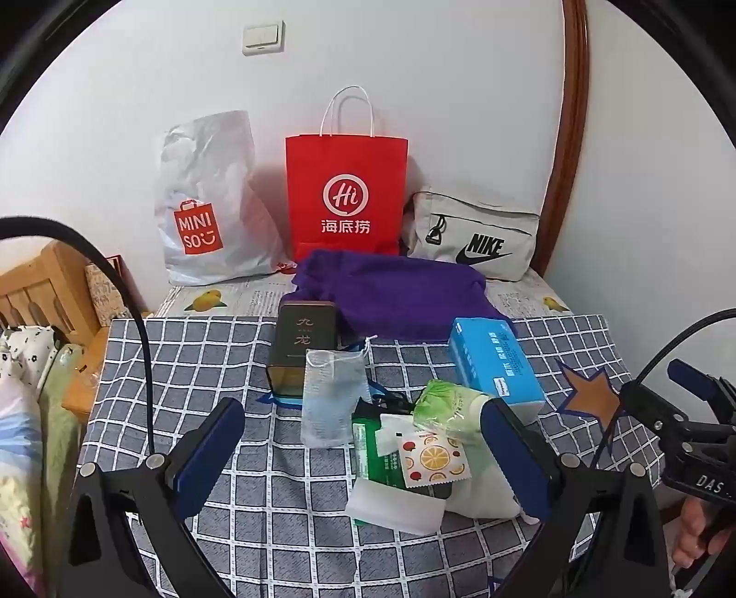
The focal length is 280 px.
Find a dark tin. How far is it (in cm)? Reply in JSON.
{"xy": [301, 350], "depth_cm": 31.9}
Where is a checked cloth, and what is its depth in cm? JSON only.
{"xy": [276, 506], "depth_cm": 22.2}
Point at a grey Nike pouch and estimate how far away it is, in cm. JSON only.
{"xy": [474, 237], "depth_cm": 55.4}
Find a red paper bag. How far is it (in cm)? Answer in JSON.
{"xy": [346, 193], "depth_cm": 50.0}
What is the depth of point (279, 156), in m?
0.538
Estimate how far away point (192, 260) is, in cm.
46.0
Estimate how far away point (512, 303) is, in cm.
53.6
